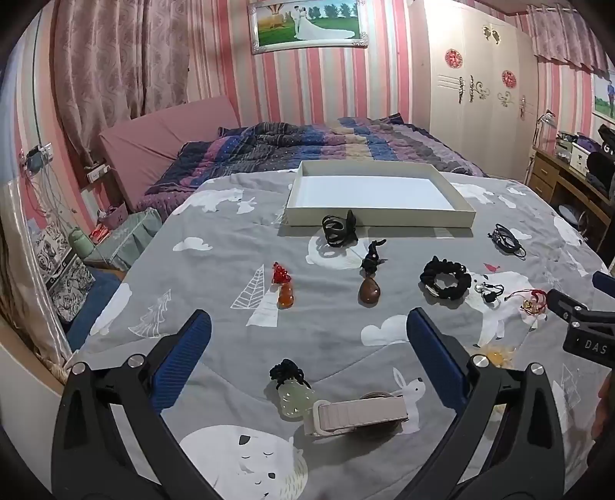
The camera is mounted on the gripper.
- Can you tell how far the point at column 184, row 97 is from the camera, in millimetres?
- ~1698 mm
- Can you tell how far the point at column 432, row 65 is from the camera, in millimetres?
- ~1575 mm
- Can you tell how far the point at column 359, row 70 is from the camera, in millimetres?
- ~2195 mm
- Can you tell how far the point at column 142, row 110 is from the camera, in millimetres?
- ~1263 mm
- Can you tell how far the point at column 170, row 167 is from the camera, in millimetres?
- ~1473 mm
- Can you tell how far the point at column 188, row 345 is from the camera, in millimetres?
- ~80 mm
